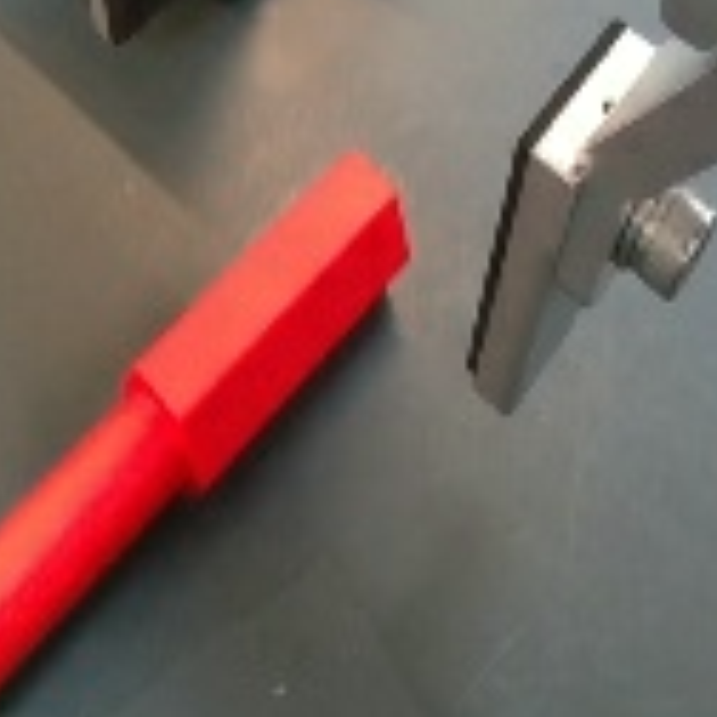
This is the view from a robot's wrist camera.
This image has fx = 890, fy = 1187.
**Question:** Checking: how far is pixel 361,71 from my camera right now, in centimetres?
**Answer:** about 21.3 centimetres

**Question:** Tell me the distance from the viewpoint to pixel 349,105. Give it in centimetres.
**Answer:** about 20.7 centimetres

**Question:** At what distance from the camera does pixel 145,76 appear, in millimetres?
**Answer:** about 205 millimetres

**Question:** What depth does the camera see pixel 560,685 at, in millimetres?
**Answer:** about 152 millimetres

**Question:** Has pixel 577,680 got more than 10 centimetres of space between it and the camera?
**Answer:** yes

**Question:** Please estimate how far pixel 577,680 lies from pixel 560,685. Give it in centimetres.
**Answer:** about 0.3 centimetres

